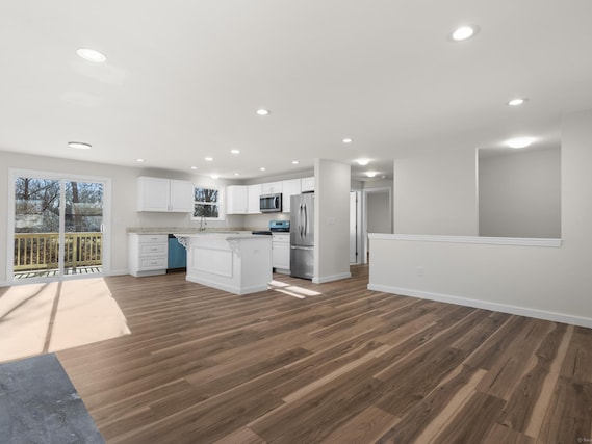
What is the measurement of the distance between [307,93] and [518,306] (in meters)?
3.63

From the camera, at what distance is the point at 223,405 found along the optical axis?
199cm

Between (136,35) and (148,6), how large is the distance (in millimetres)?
353

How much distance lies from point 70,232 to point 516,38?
7.50 meters

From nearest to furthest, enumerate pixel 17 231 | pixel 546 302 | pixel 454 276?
pixel 546 302, pixel 454 276, pixel 17 231

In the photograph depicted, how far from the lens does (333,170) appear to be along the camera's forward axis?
6.36 m

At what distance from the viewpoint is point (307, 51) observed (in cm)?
233

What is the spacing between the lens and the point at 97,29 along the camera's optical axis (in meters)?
2.08

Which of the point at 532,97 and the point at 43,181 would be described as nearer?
the point at 532,97

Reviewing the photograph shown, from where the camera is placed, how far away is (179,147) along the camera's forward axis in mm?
5236

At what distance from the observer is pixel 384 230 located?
10744 mm

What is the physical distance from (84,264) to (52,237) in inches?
32.0

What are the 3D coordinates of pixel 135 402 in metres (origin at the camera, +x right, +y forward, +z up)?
(-1.01, 2.00, -1.14)

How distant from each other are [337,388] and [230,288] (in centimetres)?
332

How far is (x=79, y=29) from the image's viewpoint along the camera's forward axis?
209 centimetres

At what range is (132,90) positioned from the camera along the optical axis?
3026mm

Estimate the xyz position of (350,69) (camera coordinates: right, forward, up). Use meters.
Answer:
(0.45, 2.59, 1.26)

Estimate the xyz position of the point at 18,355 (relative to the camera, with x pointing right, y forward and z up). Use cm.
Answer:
(-238, 274, -114)

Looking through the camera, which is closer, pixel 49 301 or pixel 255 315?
pixel 255 315

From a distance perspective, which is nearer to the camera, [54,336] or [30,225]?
[54,336]

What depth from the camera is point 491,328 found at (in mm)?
3415

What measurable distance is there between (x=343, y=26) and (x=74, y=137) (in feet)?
14.6

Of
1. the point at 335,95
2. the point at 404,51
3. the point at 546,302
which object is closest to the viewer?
the point at 404,51
